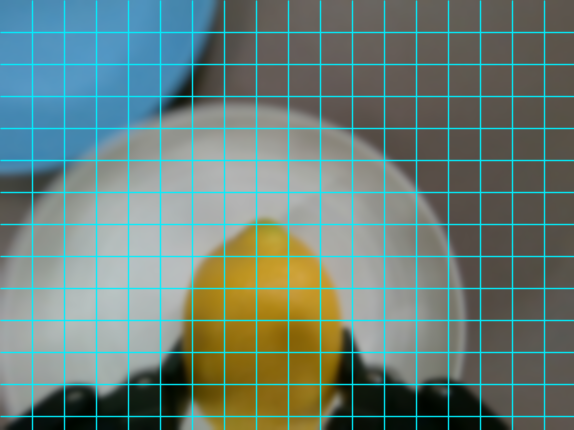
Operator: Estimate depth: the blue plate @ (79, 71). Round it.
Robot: 0.18 metres from the camera.
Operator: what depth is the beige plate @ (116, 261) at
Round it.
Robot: Approximately 0.19 metres.
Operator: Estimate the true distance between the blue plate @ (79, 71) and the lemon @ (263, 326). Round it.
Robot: About 0.16 metres, straight-line.
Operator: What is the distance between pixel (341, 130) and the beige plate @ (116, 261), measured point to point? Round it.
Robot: About 0.14 metres.
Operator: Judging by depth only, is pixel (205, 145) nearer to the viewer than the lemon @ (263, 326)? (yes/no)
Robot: No.
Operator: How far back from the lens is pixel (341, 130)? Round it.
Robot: Approximately 0.19 metres.
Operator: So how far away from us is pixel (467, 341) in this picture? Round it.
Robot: 0.22 metres from the camera.
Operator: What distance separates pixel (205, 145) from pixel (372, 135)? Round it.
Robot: Straight line: 0.09 metres.
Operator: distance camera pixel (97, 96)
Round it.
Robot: Roughly 0.17 metres.
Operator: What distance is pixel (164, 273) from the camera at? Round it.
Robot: It's roughly 0.19 metres from the lens.
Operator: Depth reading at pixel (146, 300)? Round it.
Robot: The camera is 0.20 metres from pixel (146, 300).
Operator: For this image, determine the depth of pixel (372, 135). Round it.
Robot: Depth: 0.20 metres.
